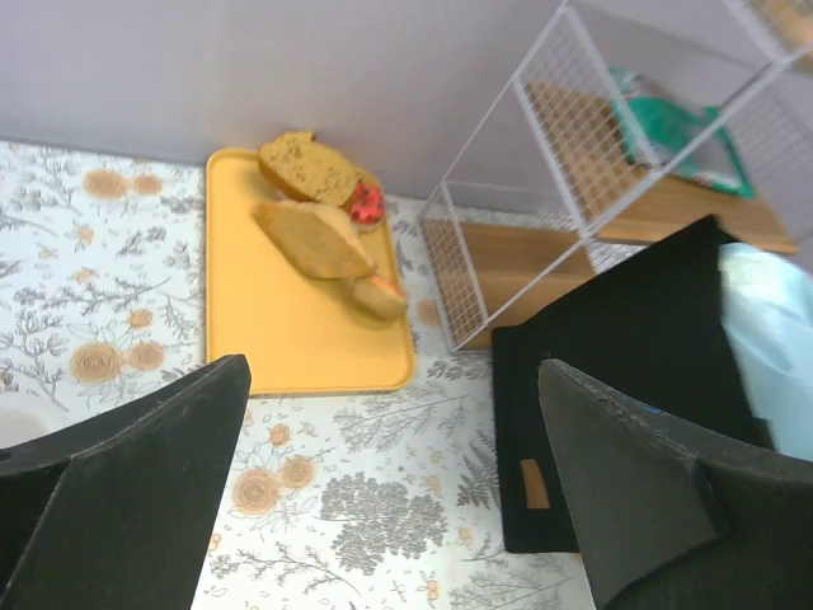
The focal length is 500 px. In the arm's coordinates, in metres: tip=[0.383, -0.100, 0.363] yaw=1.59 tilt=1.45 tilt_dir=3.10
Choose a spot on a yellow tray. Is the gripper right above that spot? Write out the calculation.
Yellow tray: at (300, 337)
Going straight down, the gripper lands at: (224, 531)
Gap right in the picture: about 0.042 m
Gap up in the picture: about 0.192 m
Picture right, in the arm's axes = (cos(yaw), sin(yaw)) = (cos(1.59), sin(1.59)) = (-0.019, 1.000)
Picture up, in the arm's axes = (-sin(yaw), cos(yaw)) = (-1.000, -0.019)
Move = gap right * picture right + gap up * picture up = 0.042 * (-0.019, 1.000) + 0.192 * (-1.000, -0.019) = (-0.193, 0.038) m
New position = tip + move = (0.383, -0.100) + (-0.193, 0.038) = (0.190, -0.062) m
Distance to move = sqrt((-0.193)^2 + 0.038^2) = 0.197 m
Lined up (within 0.02 m)? 0.197 >= 0.02, so no
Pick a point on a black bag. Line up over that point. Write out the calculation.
Black bag: at (637, 381)
Going straight down, the gripper lands at: (224, 531)
Gap right in the picture: about 0.297 m
Gap up in the picture: about 0.113 m
Picture right, in the arm's axes = (cos(yaw), sin(yaw)) = (cos(1.59), sin(1.59)) = (-0.019, 1.000)
Picture up, in the arm's axes = (-sin(yaw), cos(yaw)) = (-1.000, -0.019)
Move = gap right * picture right + gap up * picture up = 0.297 * (-0.019, 1.000) + 0.113 * (-1.000, -0.019) = (-0.119, 0.295) m
New position = tip + move = (0.383, -0.100) + (-0.119, 0.295) = (0.264, 0.195) m
Distance to move = sqrt((-0.119)^2 + 0.295^2) = 0.318 m
Lined up before the move (within 0.02 m)? 0.318 >= 0.02, so no
